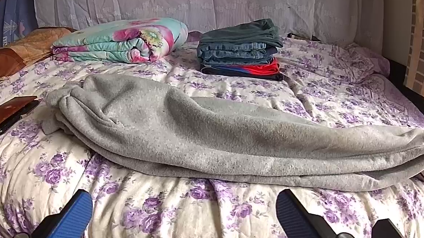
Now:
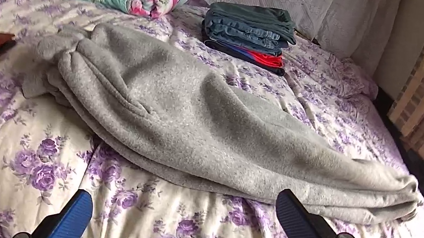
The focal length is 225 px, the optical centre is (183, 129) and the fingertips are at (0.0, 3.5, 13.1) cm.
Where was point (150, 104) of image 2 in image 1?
[120, 119]
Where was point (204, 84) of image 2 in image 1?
[166, 99]
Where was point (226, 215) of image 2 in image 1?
[186, 192]
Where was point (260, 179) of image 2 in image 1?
[213, 158]
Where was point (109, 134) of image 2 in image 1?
[94, 144]
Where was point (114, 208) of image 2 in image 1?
[100, 193]
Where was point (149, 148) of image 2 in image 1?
[118, 146]
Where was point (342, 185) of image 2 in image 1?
[324, 155]
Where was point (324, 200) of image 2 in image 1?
[294, 170]
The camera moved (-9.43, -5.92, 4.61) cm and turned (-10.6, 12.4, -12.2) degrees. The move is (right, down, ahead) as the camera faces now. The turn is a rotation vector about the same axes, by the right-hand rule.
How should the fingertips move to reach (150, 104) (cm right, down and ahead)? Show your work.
Match in image 1: (120, 119)
Lens distortion: small
Without the rotation = (120, 119) rotated by (10.6, -12.4, 12.2) degrees = (69, 53)
Parallax in x = 69 - 150 = -81 px
Pixels from centre = 69 - 183 = -114 px
Depth = (focal length · move right - pixels from centre · move ahead) / parallax = (225 · (-9.43) - (-114) · 4.61) / (-81) = (-2121.75 - (-525.54)) / (-81) = -1596.21 / (-81) = 19.7 cm
Right of the camera = (x - centre x) · depth / focal length = (150 - 183) · 19.7 / 225 = -2.9 cm
Down from the camera = (y - centre y) · depth / focal length = (104 - 129) · 19.7 / 225 = -2.2 cm
From the fingertips = (right, down, depth) - fingertips = (-2.9, -2.2, 19.7) - (0.0, 3.5, 13.1) = (-2.9, -5.7, 6.6) cm
Is that point where the fingertips would close? no
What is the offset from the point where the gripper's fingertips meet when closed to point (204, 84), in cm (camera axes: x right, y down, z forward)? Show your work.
Match in image 1: (166, 99)
Lens distortion: small
Without the rotation = (166, 99) rotated by (10.6, -12.4, 12.2) degrees = (126, 44)
Parallax in x = 126 - 204 = -78 px
Pixels from centre = 126 - 183 = -57 px
Depth = (focal length · move right - pixels from centre · move ahead) / parallax = (225 · (-9.43) - (-57) · 4.61) / (-78) = (-2121.75 - (-262.77)) / (-78) = -1858.98 / (-78) = 23.8 cm
Right of the camera = (x - centre x) · depth / focal length = (204 - 183) · 23.8 / 225 = 2.2 cm
Down from the camera = (y - centre y) · depth / focal length = (84 - 129) · 23.8 / 225 = -4.8 cm
From the fingertips = (right, down, depth) - fingertips = (2.2, -4.8, 23.8) - (0.0, 3.5, 13.1) = (2.2, -8.3, 10.7) cm
Is that point where the fingertips would close? no
